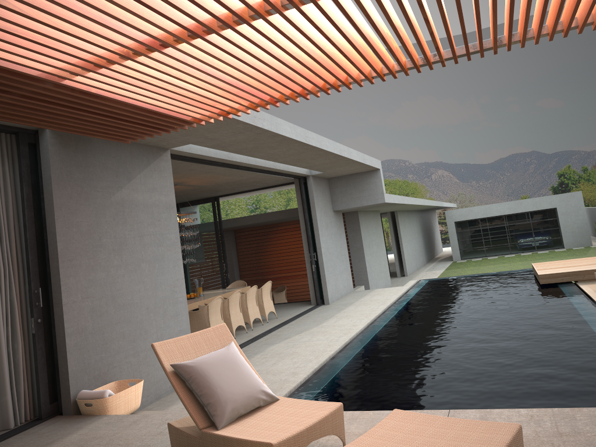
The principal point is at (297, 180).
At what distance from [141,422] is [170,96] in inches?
114

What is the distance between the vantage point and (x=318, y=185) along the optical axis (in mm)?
13528

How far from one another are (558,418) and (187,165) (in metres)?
7.03

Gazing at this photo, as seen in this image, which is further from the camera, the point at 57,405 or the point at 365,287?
the point at 365,287

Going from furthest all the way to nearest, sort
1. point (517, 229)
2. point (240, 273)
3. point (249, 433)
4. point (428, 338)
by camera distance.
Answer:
point (517, 229), point (240, 273), point (428, 338), point (249, 433)

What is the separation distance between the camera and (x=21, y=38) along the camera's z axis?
2.97m

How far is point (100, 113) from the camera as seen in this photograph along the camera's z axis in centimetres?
474

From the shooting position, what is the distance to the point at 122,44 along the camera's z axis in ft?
10.6

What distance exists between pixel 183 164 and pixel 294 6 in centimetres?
625

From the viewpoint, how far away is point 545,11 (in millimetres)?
3708

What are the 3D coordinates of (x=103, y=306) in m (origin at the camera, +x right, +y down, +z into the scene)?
(-2.18, 1.42, 5.77)

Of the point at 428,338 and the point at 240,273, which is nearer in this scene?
the point at 428,338

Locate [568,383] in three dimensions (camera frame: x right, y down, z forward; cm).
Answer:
(260, 194, 493)

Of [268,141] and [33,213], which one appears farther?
[268,141]

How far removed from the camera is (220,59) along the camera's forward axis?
3.72 meters

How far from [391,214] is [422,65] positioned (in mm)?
19604

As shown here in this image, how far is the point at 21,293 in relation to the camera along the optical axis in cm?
526

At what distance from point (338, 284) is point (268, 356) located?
19.6 feet

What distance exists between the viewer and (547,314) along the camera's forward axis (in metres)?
8.14

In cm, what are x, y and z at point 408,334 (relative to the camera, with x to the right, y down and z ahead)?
(173, 242, 806)

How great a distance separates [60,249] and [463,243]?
25688 mm

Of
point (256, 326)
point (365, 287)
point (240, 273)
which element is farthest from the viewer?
point (240, 273)

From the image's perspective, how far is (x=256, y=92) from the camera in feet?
15.8
